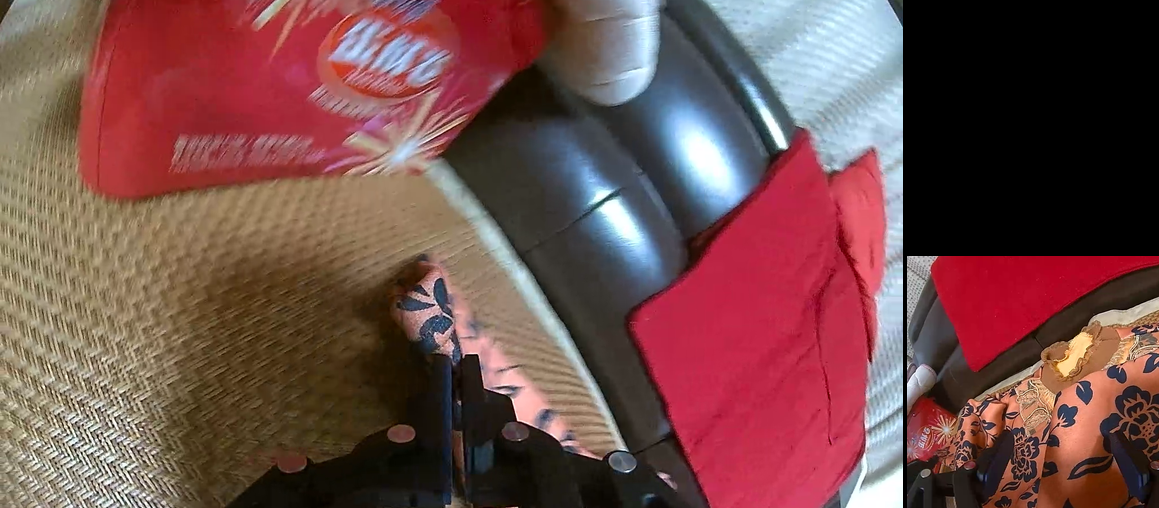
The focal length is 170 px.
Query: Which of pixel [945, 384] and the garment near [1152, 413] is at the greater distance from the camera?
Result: pixel [945, 384]
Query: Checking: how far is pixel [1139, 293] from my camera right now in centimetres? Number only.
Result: 22.2
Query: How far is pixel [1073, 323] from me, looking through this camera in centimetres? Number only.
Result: 31.3
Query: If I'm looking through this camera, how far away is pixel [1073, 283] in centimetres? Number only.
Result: 27.4
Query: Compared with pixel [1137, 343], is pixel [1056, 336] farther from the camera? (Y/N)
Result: Y
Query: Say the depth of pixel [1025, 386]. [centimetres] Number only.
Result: 31.0
